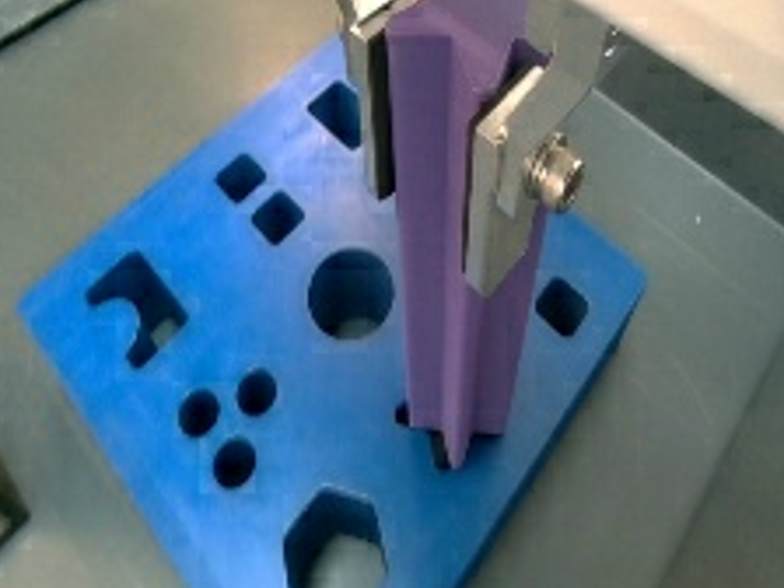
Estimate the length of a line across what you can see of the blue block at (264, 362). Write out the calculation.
Real size ≈ 23.4 cm
Opposite edges: (94, 239), (496, 531)
Size in the image = √((496 - 94)² + (531 - 239)²) = 497 px
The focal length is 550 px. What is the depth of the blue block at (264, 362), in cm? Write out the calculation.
Distance = focal length × real size / size in the image = 550 × 23.4 / 497 = 25.9 cm
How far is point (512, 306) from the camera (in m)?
0.174
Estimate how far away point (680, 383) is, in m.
0.312
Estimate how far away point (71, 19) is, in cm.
44.7
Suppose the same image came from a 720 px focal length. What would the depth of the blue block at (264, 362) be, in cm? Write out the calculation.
Distance = focal length × real size / size in the image = 720 × 23.4 / 497 = 33.9 cm
